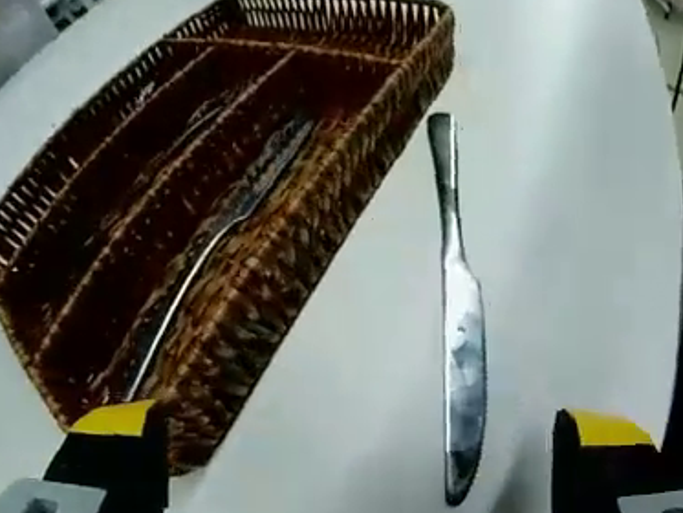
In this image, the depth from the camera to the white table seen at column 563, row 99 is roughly 9.4 in.
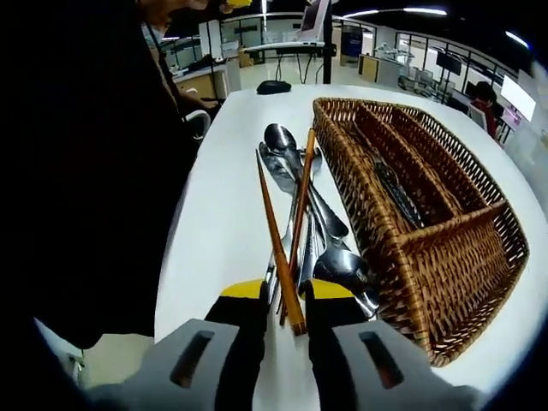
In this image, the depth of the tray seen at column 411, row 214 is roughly 6.1 in.
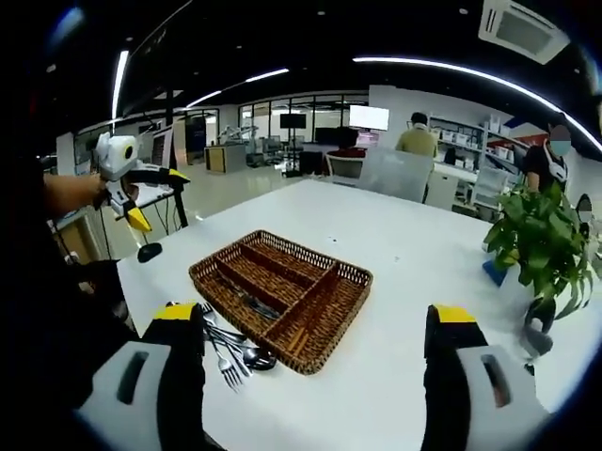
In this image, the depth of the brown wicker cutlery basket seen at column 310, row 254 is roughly 19.6 in.
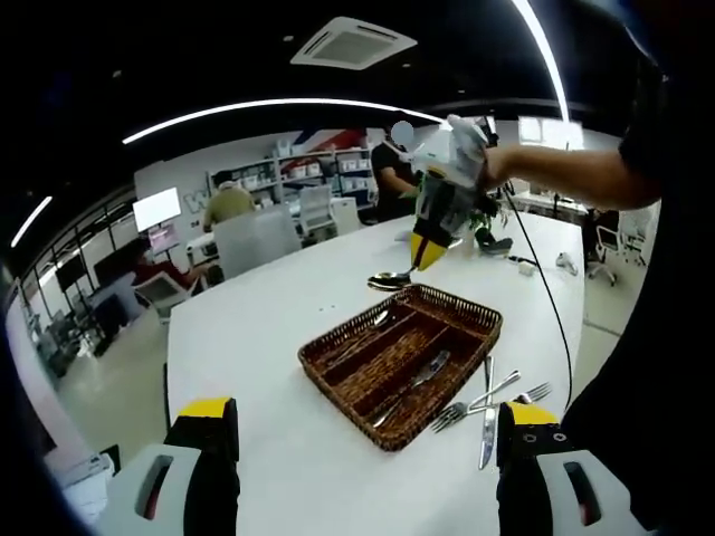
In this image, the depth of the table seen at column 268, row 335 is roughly 22.1 in.
